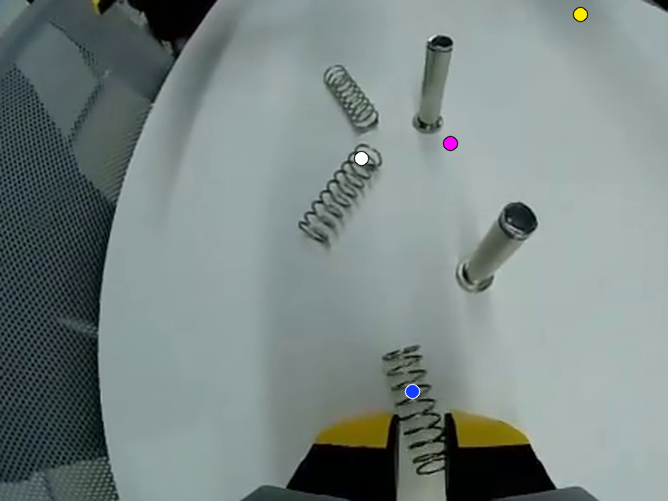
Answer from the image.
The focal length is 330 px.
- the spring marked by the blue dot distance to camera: 12 cm
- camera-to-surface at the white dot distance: 16 cm
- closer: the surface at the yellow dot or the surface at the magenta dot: The surface at the magenta dot
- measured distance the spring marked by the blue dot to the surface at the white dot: 11 cm
